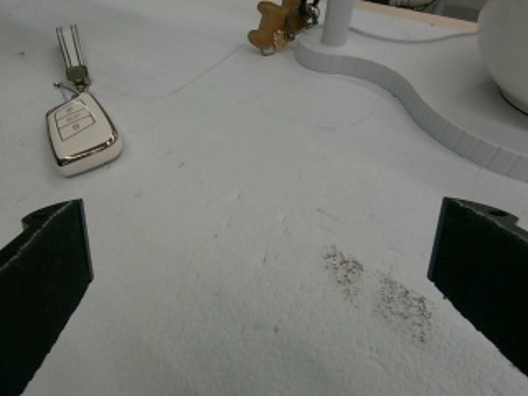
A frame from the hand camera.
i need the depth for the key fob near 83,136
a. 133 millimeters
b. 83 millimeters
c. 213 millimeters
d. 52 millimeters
c.
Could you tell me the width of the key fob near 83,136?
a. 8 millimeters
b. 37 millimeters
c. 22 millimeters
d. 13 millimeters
b.
